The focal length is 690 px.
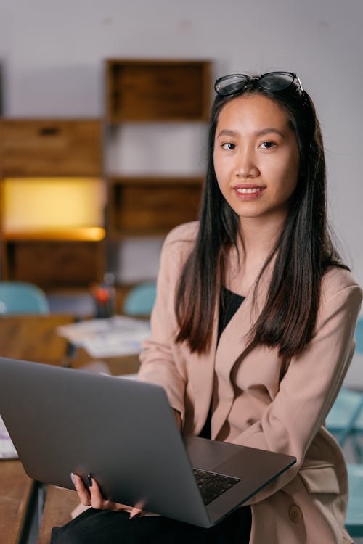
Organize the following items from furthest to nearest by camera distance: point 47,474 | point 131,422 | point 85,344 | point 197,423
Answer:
point 85,344 > point 197,423 > point 47,474 > point 131,422

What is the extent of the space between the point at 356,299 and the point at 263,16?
3.81 metres

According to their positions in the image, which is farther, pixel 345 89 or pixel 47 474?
pixel 345 89

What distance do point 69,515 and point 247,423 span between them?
42 centimetres

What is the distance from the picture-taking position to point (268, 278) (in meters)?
1.50

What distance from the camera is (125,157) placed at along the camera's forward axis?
4.91 metres

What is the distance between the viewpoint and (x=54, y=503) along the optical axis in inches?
53.2

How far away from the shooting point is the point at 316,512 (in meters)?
1.36

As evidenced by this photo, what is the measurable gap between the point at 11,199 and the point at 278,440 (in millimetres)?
3971

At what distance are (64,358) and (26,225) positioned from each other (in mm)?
2899

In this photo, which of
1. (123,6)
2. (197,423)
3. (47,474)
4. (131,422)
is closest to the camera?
(131,422)

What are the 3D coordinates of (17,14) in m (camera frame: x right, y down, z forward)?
(-1.11, -1.74, 4.62)

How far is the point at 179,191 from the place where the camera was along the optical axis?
4.81 metres

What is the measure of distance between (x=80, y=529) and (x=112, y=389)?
335mm

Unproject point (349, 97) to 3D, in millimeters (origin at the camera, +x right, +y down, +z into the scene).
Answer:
(1177, -1223, 4805)

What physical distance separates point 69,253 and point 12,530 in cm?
367

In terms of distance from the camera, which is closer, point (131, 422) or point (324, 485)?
point (131, 422)

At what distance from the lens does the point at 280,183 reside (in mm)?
1390

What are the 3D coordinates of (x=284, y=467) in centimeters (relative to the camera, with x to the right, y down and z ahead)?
(18, 35, 121)

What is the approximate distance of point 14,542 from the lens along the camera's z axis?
3.68 ft

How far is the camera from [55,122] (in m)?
4.44

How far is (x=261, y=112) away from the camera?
1.40 metres

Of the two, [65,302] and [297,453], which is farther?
[65,302]
